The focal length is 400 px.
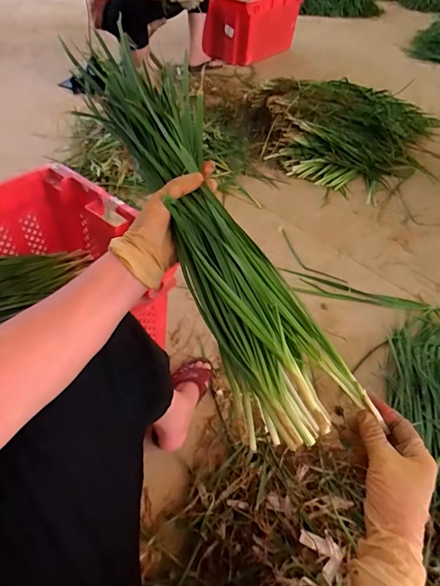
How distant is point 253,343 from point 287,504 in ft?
1.464

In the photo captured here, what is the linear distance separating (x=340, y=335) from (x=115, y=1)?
1543 millimetres

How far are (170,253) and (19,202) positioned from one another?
0.548 meters

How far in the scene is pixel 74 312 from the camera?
0.373 m

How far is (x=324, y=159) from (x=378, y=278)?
57.7 cm

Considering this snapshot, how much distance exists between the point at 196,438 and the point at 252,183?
927 millimetres

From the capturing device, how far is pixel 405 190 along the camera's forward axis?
4.552ft

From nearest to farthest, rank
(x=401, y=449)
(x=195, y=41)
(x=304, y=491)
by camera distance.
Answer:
(x=401, y=449) → (x=304, y=491) → (x=195, y=41)

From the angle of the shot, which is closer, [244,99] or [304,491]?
[304,491]

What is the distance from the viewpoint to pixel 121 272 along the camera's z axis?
400 mm

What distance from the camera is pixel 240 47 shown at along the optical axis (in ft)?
6.912

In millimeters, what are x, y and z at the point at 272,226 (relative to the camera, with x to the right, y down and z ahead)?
(161, -202, 1214)

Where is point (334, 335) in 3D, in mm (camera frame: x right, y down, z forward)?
(281, 105, 973)

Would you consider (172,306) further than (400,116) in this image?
No

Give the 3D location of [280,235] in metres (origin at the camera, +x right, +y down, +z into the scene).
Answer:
(0.182, -0.174, 1.194)

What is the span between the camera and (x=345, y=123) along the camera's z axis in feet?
4.812

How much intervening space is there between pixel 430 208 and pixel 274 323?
1.223 m

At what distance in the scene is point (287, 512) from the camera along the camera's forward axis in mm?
664

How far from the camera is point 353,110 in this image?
4.838 feet

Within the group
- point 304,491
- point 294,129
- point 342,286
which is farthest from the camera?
point 294,129

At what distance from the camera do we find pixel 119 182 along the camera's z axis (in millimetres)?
1288

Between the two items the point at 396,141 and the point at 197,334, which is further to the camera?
the point at 396,141

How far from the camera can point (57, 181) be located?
83.0 cm
